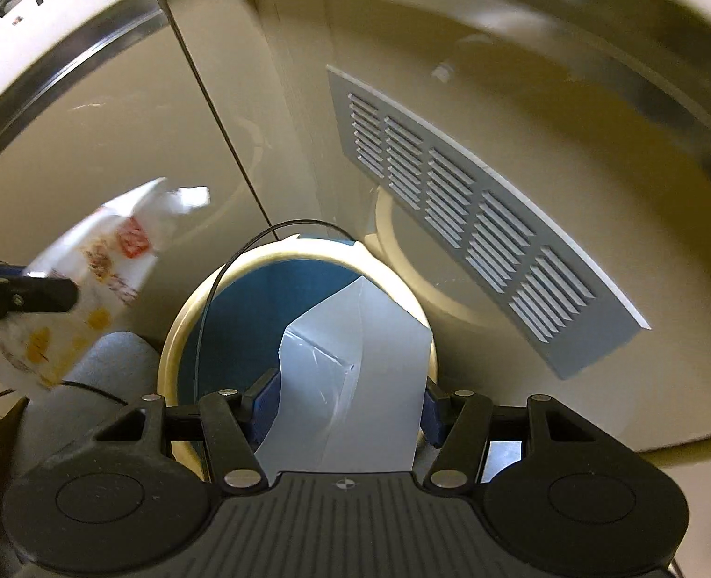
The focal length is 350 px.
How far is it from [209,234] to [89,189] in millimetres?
157

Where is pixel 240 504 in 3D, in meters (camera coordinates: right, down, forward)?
(-0.019, 0.036, 0.049)

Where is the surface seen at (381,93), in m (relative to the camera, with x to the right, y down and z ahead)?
(0.016, -0.119, 0.191)

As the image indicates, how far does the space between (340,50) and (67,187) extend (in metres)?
0.254

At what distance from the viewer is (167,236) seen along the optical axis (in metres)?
0.341

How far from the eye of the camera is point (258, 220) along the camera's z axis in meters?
0.416

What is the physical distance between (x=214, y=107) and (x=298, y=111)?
0.276 feet

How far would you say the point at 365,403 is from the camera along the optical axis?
0.113 metres

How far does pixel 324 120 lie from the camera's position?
0.287 m

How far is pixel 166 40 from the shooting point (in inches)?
8.08

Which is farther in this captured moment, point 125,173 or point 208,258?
point 208,258

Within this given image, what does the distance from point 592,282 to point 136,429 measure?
17.6cm

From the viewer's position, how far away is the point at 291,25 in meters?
0.212

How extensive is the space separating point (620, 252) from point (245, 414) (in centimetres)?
14.5

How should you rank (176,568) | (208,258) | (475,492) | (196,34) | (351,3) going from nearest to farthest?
(176,568) → (475,492) → (351,3) → (196,34) → (208,258)

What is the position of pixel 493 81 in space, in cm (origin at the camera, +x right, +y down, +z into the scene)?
(5.6, -8.4, 11.7)

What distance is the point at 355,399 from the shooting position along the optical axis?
0.371 ft

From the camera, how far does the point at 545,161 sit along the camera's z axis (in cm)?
12.1

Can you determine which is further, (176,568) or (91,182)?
(91,182)

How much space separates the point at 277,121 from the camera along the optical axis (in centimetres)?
33.8

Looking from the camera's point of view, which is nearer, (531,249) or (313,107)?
(531,249)

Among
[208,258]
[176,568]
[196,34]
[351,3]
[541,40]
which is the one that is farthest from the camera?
[208,258]

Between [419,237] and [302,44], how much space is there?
18.2 cm
